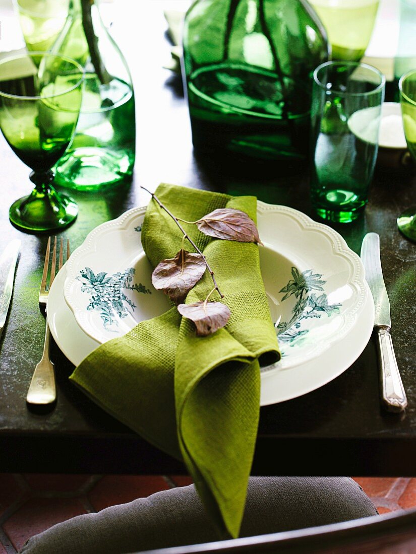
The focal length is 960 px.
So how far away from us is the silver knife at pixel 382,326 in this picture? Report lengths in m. 0.783 m
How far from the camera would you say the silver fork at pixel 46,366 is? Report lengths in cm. 74.0 cm
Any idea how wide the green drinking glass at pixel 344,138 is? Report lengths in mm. 62 mm
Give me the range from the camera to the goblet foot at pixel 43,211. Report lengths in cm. 91.8 cm
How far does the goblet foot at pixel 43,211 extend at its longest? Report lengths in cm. 6.6 cm
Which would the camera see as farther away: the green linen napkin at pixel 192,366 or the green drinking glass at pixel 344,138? The green drinking glass
